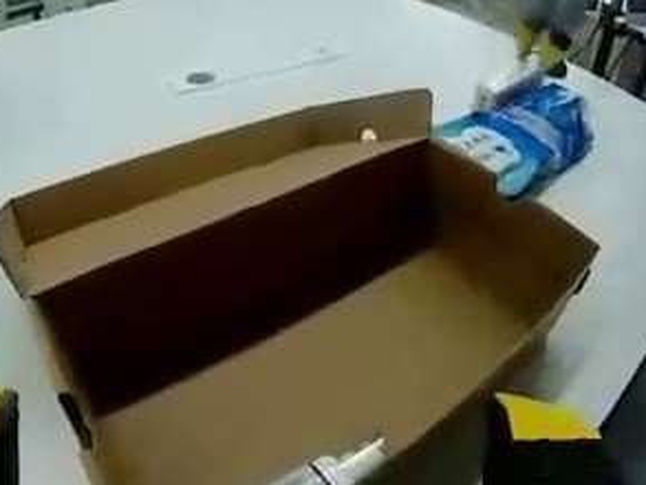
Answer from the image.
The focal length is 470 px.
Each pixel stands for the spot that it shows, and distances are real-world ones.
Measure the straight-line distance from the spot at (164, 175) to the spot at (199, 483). approximately 0.255 metres
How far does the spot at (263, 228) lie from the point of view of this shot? approximately 0.274 metres
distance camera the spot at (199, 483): approximately 0.222 metres
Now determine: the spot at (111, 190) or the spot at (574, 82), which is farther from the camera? the spot at (574, 82)
